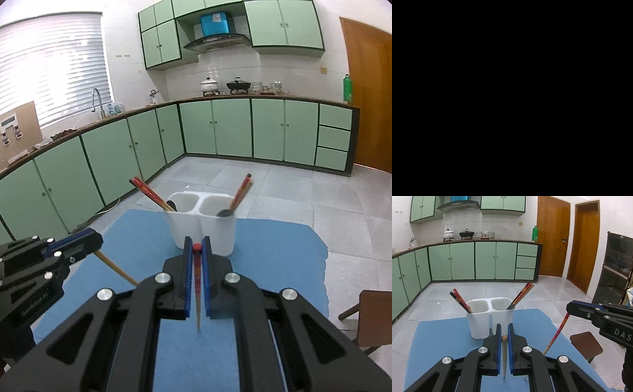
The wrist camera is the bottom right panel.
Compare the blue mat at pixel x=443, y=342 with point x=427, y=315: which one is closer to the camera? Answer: The blue mat at pixel x=443, y=342, I think.
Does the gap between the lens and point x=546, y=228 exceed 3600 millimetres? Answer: no
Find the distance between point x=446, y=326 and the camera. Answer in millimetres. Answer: About 404 millimetres.
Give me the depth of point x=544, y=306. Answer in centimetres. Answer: Roughly 158.6 centimetres.
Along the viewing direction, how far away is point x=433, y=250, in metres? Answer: 1.699 metres from the camera.
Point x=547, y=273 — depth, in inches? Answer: 112.8 inches.
